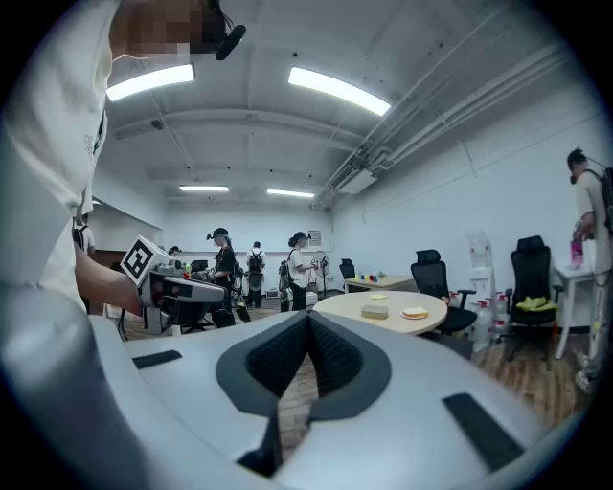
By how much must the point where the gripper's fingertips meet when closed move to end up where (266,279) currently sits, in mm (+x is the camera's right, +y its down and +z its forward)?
(-1285, 1166, 4365)

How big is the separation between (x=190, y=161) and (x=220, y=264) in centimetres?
294.5

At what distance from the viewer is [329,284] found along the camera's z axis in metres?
4.849

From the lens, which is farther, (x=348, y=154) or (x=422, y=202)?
(x=348, y=154)

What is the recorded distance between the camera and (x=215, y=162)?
9.382 ft

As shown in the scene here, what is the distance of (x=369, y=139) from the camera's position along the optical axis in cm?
238.7

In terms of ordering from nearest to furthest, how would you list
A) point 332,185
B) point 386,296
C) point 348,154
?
point 386,296 < point 348,154 < point 332,185

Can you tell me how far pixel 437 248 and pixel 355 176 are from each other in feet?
6.892

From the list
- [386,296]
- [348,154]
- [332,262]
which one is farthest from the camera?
[332,262]

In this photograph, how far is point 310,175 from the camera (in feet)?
12.294

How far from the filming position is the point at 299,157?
3067mm

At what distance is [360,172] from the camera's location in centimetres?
273.3

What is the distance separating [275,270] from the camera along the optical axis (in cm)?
460.0

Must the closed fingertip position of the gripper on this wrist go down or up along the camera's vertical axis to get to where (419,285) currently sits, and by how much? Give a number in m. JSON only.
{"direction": "down", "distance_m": 0.439}

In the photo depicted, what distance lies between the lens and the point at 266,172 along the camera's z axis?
349.6 cm

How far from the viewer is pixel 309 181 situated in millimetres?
3981

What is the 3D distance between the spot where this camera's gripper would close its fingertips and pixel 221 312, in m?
1.862

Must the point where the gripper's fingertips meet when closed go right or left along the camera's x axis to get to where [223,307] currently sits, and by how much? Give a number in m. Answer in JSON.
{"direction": "left", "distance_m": 0.983}

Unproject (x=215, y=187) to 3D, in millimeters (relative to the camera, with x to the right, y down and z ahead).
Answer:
(-2117, -1267, 2893)

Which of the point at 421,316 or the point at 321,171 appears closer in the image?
the point at 421,316

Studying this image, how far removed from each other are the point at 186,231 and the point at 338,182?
15.538ft

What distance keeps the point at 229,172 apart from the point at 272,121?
1.874 m

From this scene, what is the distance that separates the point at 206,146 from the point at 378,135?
11.580ft

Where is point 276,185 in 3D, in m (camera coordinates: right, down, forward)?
(-0.884, -1.641, 3.967)

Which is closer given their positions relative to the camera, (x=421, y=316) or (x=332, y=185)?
(x=421, y=316)

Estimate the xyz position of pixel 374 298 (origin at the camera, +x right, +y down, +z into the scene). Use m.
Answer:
(0.589, 0.487, 1.143)

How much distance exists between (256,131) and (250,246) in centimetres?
325.5
